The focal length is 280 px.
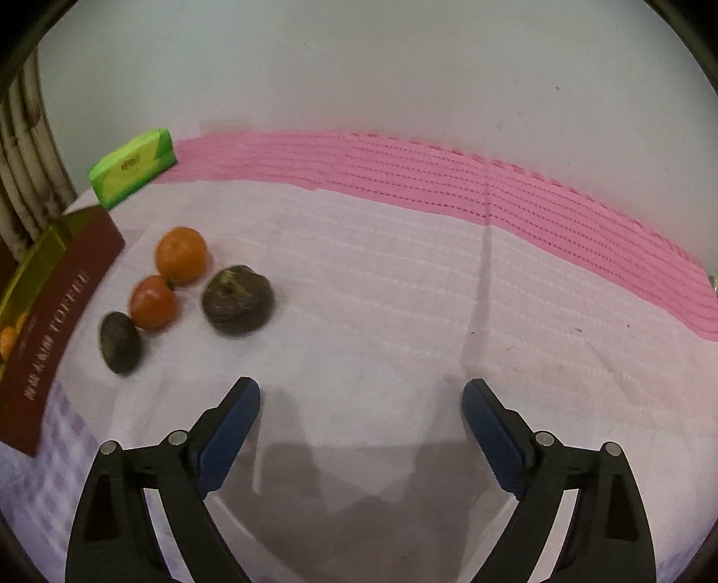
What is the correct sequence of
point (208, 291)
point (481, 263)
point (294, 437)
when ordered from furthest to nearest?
point (481, 263) > point (208, 291) > point (294, 437)

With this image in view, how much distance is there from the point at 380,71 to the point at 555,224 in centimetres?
24.9

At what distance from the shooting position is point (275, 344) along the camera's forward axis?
13.6 cm

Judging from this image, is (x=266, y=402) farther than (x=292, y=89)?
No

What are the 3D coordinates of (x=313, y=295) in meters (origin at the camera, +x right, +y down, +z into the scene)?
(-0.026, -0.004, 0.154)

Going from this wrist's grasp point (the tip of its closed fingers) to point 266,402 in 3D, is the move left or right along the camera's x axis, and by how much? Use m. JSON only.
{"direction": "left", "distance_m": 0.045}

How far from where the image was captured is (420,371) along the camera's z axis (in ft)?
0.416

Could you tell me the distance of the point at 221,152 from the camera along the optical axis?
296mm

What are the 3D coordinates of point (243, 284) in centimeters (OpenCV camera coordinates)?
(-5.8, -1.0, 13.0)

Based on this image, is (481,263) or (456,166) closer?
(481,263)

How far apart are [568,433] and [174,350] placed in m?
0.221

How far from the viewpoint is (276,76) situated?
0.260 meters

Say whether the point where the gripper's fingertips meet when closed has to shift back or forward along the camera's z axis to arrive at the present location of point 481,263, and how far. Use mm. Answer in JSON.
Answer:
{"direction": "forward", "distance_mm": 39}

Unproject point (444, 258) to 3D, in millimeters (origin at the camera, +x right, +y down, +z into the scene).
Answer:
(54, -29, 171)

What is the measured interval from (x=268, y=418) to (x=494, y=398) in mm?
96

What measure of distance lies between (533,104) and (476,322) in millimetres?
268

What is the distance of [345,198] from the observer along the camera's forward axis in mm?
211

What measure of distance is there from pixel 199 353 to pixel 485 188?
0.264 m

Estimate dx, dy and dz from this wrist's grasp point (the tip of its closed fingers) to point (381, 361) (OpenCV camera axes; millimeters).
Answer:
(9, -9, 2)

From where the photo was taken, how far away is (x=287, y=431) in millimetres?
110

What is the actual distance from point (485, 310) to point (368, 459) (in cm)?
10.2

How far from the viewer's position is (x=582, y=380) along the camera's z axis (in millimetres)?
118

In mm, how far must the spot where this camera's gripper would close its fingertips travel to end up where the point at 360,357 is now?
11

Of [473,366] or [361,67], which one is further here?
[361,67]

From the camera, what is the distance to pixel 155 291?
0.125m

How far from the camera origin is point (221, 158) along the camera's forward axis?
0.282m

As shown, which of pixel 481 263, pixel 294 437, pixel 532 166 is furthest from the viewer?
pixel 532 166
